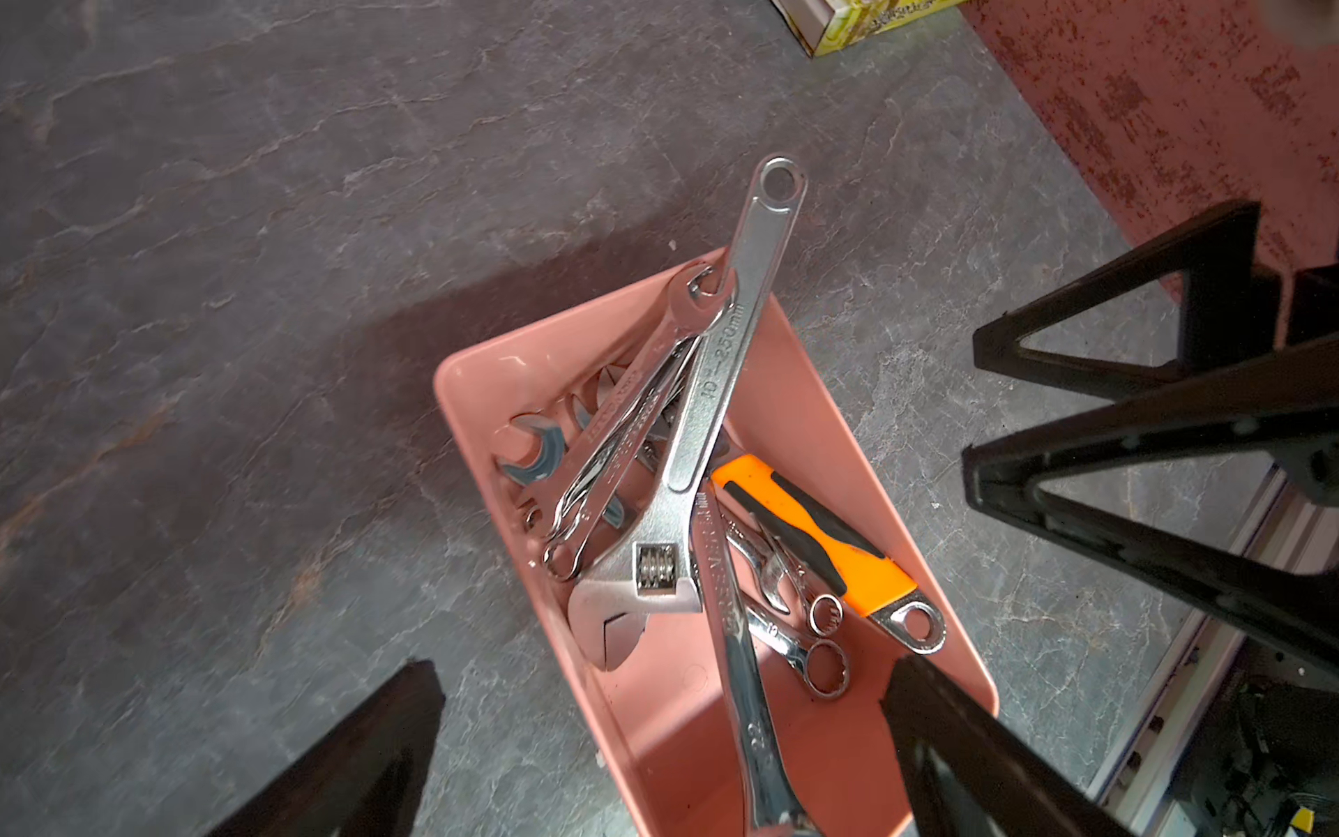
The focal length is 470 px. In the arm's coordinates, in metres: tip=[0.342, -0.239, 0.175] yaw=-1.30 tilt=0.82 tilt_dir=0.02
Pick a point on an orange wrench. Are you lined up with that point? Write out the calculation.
Orange wrench: at (818, 536)
Spot straight below the gripper: (587, 621)
Error right in the image ≈ 0.104 m
Error up in the image ≈ 0.037 m
Image right, in the arm's axes = (cos(yaw), sin(yaw)) = (cos(-1.30), sin(-1.30)) = (0.267, -0.964)
Image up, in the arm's axes = (-sin(yaw), cos(yaw)) = (0.964, 0.267)
Move = error right * image right + error up * image up = 0.104 * (0.267, -0.964) + 0.037 * (0.964, 0.267) = (0.063, -0.090) m
Goal = tip + move = (0.342, -0.239) + (0.063, -0.090) = (0.405, -0.329) m
Distance to move = sqrt(0.063^2 + (-0.090)^2) = 0.110 m
Lined up (within 0.02 m)? 0.110 >= 0.02, so no
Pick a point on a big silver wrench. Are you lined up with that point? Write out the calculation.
Big silver wrench: at (696, 448)
Spot straight below the gripper: (587, 621)
Error right in the image ≈ 0.044 m
Error up in the image ≈ 0.074 m
Image right, in the arm's axes = (cos(yaw), sin(yaw)) = (cos(-1.30), sin(-1.30)) = (0.267, -0.964)
Image up, in the arm's axes = (-sin(yaw), cos(yaw)) = (0.964, 0.267)
Move = error right * image right + error up * image up = 0.044 * (0.267, -0.964) + 0.074 * (0.964, 0.267) = (0.083, -0.023) m
Goal = tip + move = (0.342, -0.239) + (0.083, -0.023) = (0.425, -0.262) m
Distance to move = sqrt(0.083^2 + (-0.023)^2) = 0.086 m
Lined up (within 0.02 m)? 0.086 >= 0.02, so no
